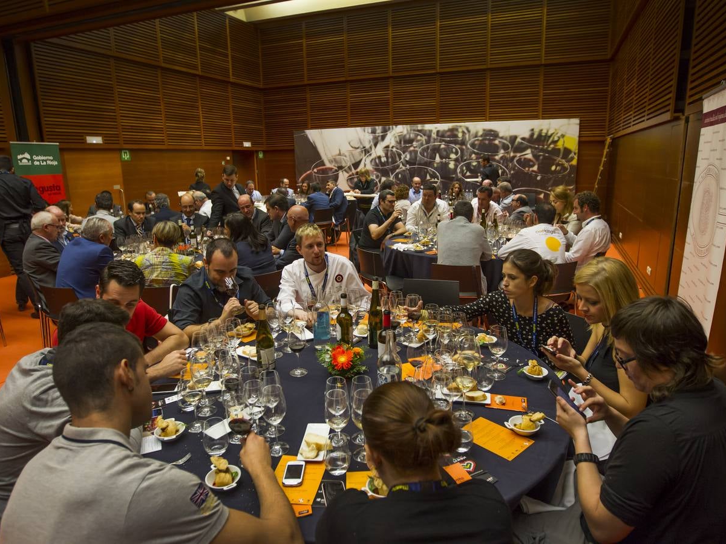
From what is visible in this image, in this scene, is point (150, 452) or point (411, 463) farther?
point (150, 452)

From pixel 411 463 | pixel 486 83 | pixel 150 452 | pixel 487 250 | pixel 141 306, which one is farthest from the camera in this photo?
pixel 486 83

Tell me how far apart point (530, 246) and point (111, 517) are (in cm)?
451

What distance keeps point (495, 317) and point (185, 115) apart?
11.9 meters

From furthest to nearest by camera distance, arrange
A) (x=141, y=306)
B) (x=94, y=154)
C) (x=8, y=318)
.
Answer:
(x=94, y=154) > (x=8, y=318) > (x=141, y=306)

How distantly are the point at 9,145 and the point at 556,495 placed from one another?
10.6 meters

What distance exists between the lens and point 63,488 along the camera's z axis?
48.9 inches

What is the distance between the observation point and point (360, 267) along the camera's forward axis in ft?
20.2

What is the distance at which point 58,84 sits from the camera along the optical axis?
950 centimetres

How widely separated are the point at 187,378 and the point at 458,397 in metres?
1.42

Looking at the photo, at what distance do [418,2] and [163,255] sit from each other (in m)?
11.6

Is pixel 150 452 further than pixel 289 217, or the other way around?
pixel 289 217

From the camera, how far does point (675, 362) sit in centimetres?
157

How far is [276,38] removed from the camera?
1453 centimetres

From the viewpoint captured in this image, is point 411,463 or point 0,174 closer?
point 411,463

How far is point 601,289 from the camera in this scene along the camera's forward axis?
98.5 inches

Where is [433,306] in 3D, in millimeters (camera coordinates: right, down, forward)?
(466, 226, 3019)

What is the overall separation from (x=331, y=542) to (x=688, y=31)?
6.62 meters

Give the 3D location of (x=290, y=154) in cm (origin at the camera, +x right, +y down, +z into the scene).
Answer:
(-242, -394, 1532)

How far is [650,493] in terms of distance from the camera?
56.4 inches

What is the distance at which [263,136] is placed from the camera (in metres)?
15.5

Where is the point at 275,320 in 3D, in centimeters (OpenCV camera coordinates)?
(-57, 32, 299)

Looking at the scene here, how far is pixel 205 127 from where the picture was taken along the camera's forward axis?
13238 mm
